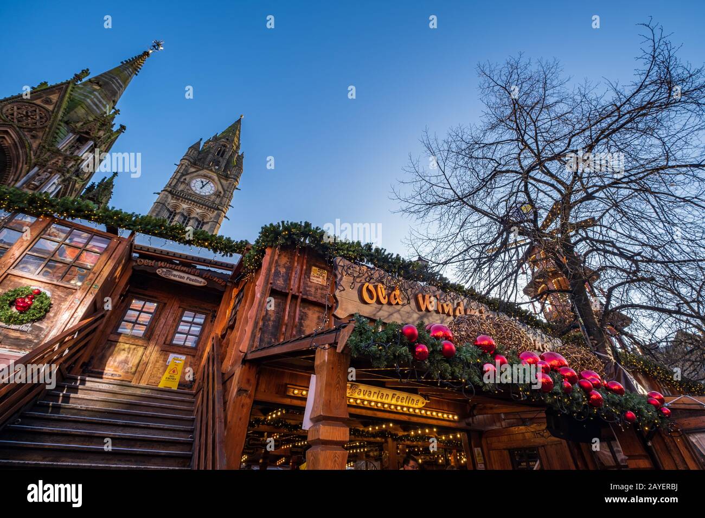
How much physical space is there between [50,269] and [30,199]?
6.71 feet

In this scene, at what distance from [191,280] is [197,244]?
1171mm

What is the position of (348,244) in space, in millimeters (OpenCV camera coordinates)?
(-98, -415, 8047)

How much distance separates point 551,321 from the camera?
8211 mm

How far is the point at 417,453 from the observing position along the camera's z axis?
44.1 feet

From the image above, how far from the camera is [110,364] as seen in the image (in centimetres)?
880

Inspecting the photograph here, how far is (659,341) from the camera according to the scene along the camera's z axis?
5.40 meters

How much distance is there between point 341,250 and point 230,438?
4.85m

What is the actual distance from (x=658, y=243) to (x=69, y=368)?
1247cm

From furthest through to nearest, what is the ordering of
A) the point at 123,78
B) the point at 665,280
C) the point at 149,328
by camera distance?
the point at 123,78, the point at 149,328, the point at 665,280

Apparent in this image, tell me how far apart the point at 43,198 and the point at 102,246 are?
1.81m

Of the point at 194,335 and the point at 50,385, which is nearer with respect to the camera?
the point at 50,385

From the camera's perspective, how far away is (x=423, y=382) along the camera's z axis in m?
4.85

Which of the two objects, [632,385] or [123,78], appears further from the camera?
[123,78]

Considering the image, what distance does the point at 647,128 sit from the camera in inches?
189

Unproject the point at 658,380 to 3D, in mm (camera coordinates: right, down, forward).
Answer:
(10999, 4382, 10406)

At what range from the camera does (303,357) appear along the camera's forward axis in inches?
195

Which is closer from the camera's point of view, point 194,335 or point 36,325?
point 36,325

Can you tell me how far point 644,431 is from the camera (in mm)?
5977

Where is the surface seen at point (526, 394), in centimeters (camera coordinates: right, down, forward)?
(275, 215, 457)

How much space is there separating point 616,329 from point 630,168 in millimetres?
3695

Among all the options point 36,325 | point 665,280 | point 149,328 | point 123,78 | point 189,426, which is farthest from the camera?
point 123,78

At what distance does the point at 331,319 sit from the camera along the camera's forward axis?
24.1ft
